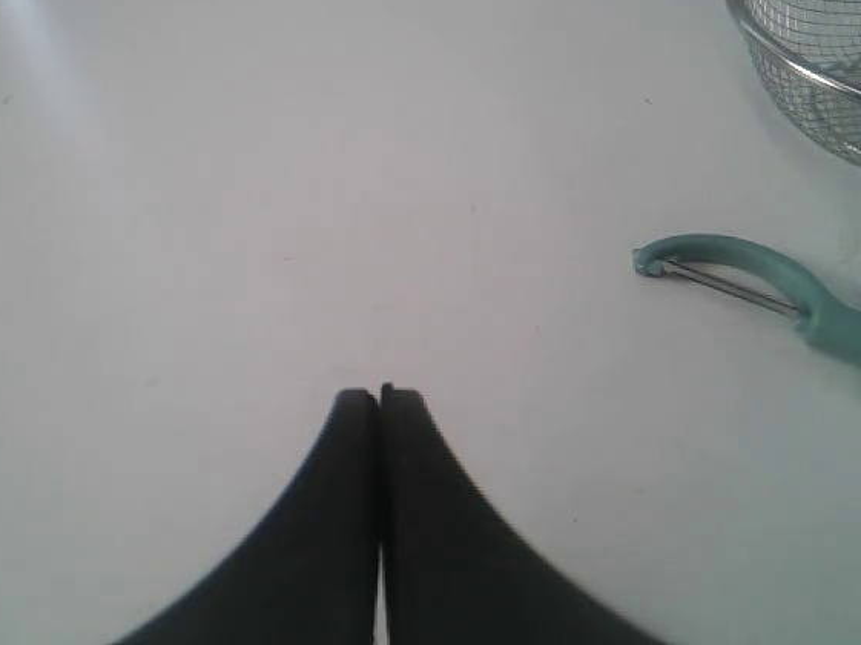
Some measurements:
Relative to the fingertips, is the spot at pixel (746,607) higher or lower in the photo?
Lower
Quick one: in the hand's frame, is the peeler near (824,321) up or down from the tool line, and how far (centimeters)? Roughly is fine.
Down 5cm
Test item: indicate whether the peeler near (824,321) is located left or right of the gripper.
Right
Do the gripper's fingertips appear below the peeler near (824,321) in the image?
Yes
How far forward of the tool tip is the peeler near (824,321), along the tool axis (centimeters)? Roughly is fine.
15cm
